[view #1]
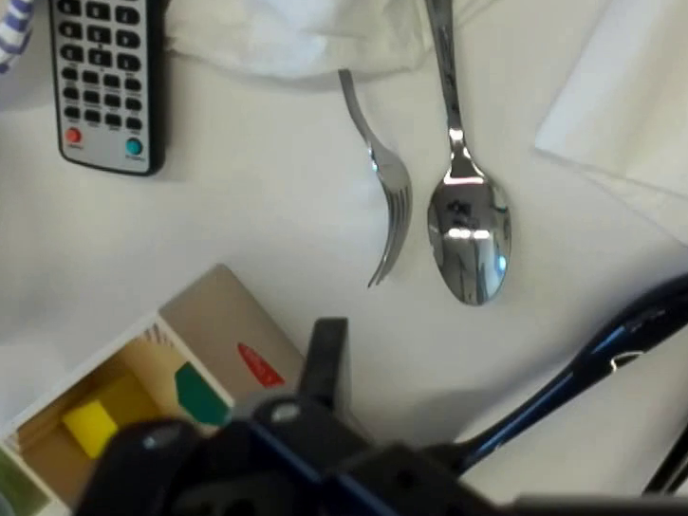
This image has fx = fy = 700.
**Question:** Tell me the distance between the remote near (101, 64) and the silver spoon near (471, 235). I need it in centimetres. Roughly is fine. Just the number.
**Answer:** 18

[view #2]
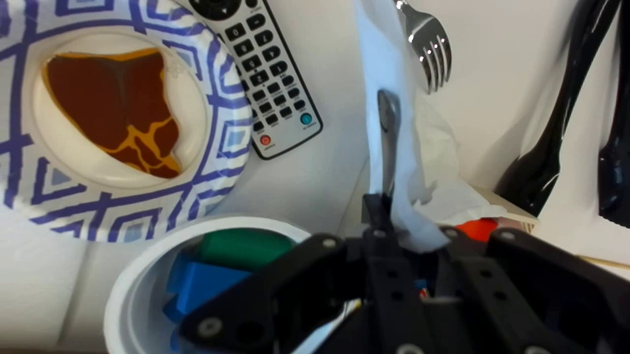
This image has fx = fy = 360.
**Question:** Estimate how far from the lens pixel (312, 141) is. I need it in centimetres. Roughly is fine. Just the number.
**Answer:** 27

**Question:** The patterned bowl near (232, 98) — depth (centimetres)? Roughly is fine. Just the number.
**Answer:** 22

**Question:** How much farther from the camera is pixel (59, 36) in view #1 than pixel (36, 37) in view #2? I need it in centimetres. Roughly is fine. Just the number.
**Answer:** 14

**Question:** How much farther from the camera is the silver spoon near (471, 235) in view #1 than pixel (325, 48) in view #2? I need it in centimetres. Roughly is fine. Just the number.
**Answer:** 7

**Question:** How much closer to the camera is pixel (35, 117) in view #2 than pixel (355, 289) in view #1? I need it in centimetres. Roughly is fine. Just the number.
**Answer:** 14

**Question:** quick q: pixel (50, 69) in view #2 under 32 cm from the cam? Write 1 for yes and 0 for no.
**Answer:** 1

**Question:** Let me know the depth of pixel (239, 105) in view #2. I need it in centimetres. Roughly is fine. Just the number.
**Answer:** 22

